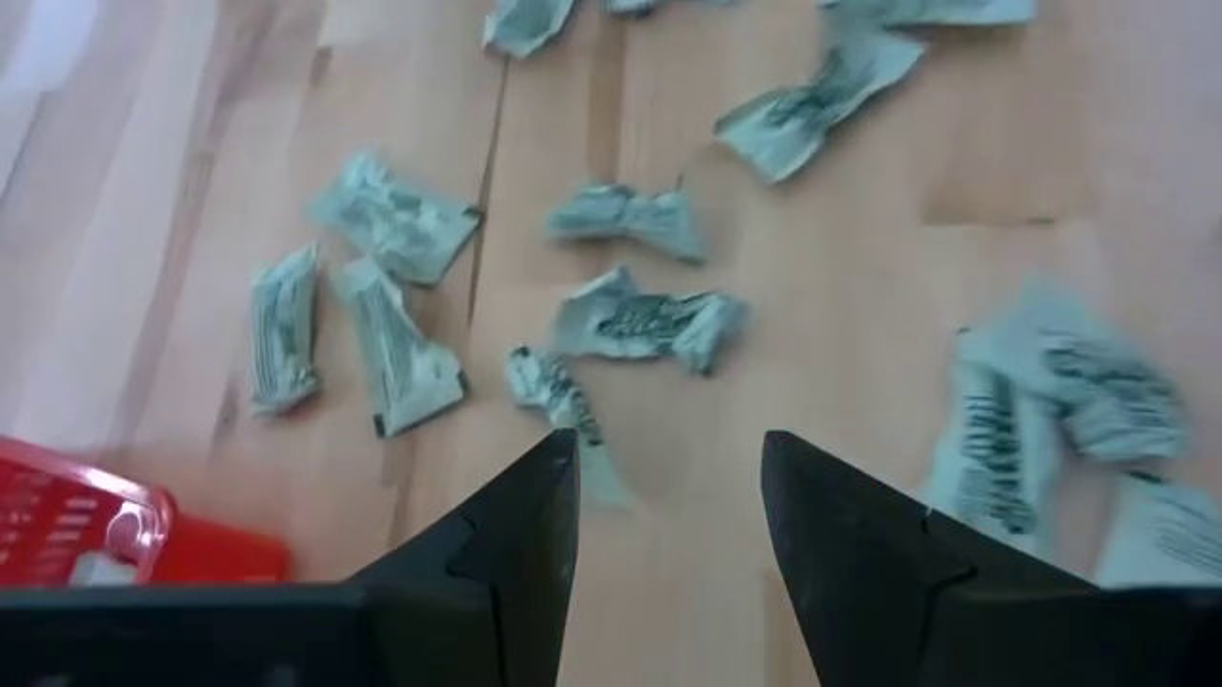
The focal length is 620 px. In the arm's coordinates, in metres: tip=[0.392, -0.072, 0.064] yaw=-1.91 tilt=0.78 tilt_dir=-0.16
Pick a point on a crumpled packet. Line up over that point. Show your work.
Crumpled packet: at (556, 388)
Going straight down, the gripper lands at: (695, 508)
Error right in the image ≈ -0.036 m
Error up in the image ≈ 0.033 m
Image right, in the arm's axes = (cos(yaw), sin(yaw)) = (cos(-1.91), sin(-1.91)) = (-0.333, -0.943)
Image up, in the arm's axes = (-sin(yaw), cos(yaw)) = (0.943, -0.333)
Move = error right × image right + error up × image up = -0.036 × (-0.333, -0.943) + 0.033 × (0.943, -0.333) = (0.043, 0.023) m
Target = tip + move = (0.392, -0.072) + (0.043, 0.023) = (0.435, -0.049) m
Distance to move = √(0.043² + 0.023²) = 0.049 m
Lined up before moving (within 0.02 m)? 0.049 ≥ 0.02, so no
